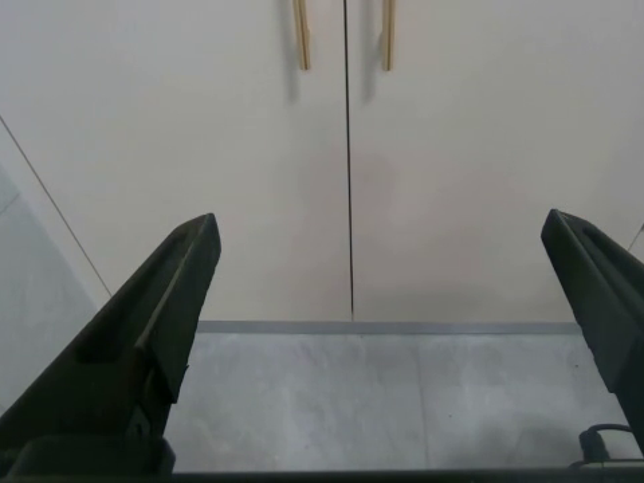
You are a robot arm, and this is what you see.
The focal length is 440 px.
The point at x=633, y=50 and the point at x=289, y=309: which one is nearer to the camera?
the point at x=633, y=50
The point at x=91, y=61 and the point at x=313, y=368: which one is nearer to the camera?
the point at x=91, y=61
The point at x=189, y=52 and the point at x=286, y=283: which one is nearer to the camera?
the point at x=189, y=52
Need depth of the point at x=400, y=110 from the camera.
approx. 485mm
